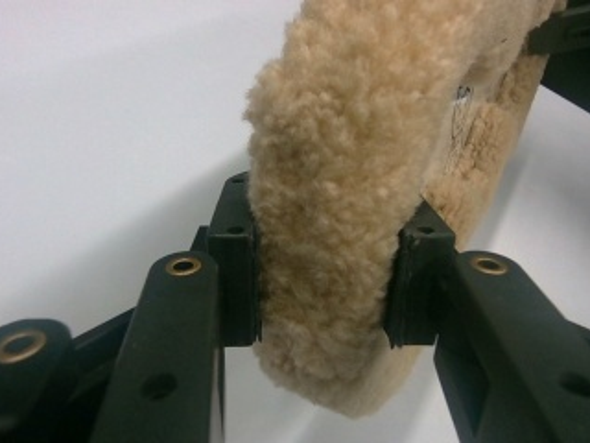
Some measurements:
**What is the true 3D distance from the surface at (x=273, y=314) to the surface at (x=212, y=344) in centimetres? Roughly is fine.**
4

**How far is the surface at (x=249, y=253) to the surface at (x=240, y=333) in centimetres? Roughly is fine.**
2

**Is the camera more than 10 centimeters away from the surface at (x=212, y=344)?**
No

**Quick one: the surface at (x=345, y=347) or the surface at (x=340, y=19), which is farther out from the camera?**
surface at (x=345, y=347)

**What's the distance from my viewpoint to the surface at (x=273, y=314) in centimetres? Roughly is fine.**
10

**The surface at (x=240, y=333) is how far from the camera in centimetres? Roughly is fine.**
9

